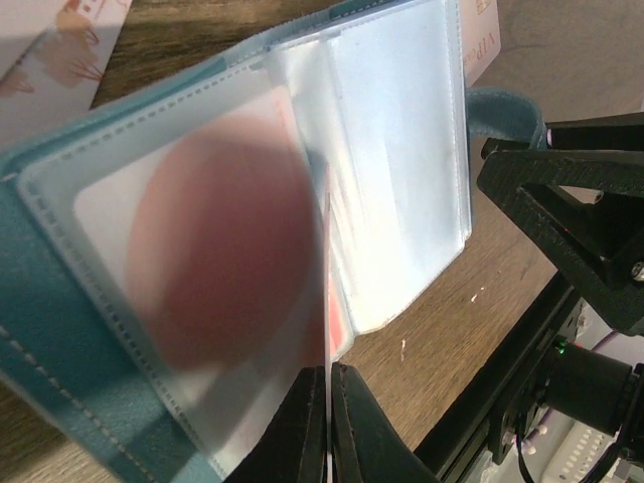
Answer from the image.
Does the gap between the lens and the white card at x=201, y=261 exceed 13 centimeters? no
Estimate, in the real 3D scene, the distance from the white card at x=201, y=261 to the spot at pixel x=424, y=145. 8.3 centimeters
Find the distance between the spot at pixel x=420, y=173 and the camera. 13.3 centimeters
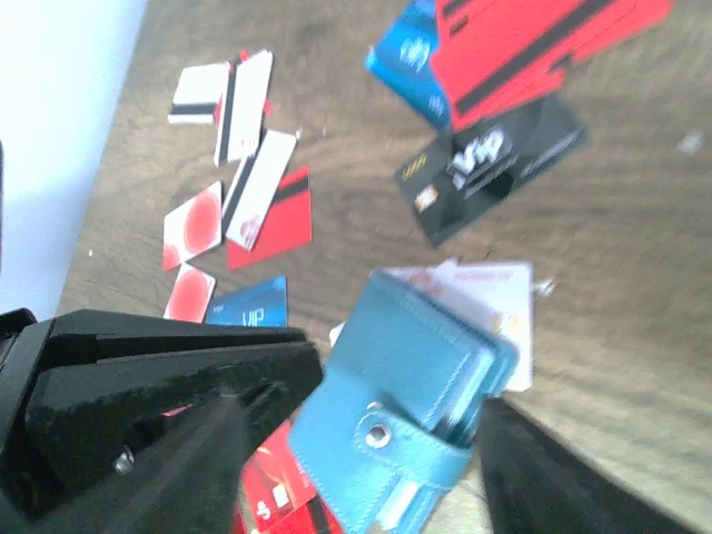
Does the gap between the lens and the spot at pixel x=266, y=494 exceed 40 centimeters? no
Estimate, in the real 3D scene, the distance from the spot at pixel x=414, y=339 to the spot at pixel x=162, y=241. 28.9 centimeters
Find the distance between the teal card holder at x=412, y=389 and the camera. 18.4 centimeters
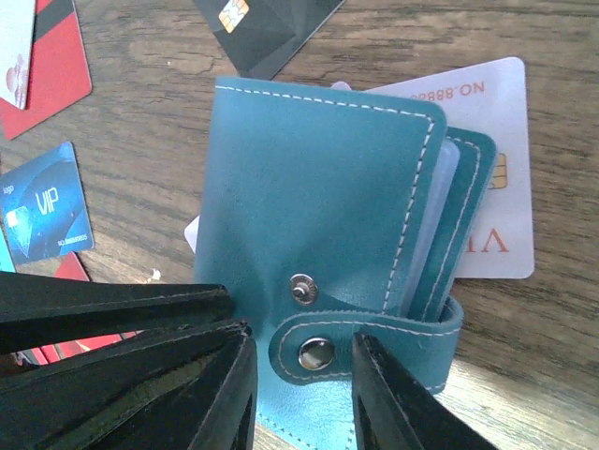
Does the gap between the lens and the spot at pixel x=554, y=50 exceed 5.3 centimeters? yes
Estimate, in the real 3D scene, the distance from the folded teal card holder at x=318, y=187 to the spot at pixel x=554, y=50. 6.3 centimeters
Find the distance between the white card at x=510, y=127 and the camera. 8.9 centimeters
